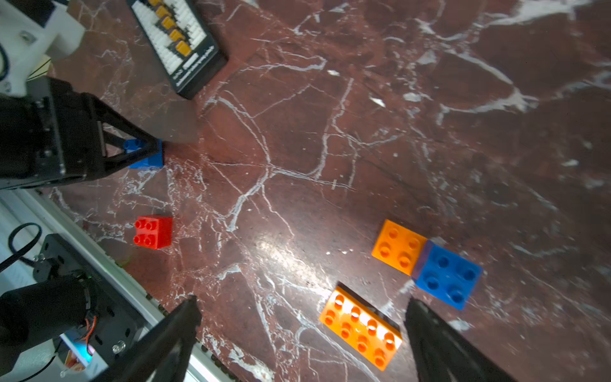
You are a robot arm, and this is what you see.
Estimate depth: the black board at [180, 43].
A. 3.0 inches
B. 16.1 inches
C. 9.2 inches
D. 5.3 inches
C
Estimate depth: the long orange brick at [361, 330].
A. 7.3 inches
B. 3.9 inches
A
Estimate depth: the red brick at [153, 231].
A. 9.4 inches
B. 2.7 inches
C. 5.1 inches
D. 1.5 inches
A
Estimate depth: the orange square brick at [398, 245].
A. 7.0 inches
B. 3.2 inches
A
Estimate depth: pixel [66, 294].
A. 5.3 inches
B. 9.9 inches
B
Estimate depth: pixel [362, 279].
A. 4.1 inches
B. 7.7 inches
B
